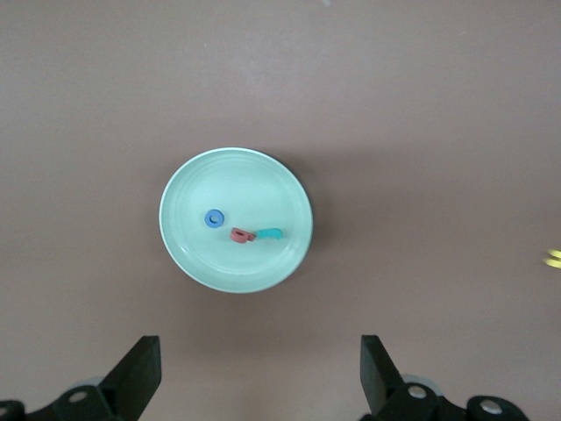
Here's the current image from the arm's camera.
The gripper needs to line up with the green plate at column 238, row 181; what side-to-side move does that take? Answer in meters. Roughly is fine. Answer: 0.05 m left
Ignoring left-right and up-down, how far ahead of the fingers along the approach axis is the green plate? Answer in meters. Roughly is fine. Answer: ~0.29 m
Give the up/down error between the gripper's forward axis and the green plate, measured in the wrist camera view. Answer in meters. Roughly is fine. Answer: 0.08 m up
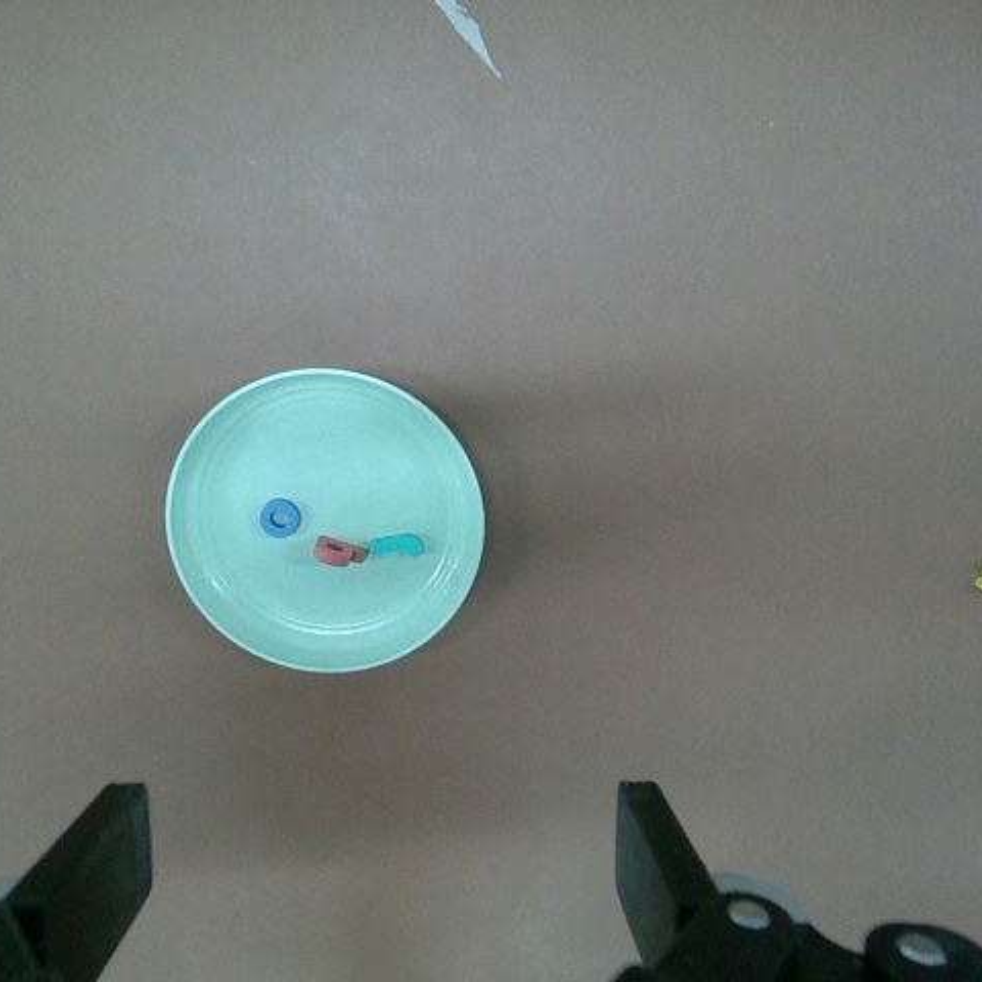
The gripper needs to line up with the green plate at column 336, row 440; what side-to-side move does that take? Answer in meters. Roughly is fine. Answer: 0.05 m left
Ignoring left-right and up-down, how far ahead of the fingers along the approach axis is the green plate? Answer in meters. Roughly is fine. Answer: ~0.34 m
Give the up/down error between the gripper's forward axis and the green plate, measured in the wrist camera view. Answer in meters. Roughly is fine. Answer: 0.07 m up
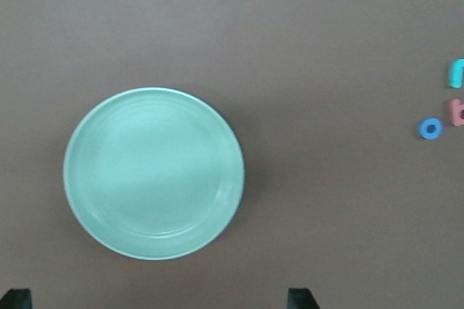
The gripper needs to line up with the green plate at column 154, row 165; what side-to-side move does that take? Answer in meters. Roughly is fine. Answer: 0.03 m left
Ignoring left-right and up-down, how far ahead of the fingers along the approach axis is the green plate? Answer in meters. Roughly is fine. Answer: ~0.33 m
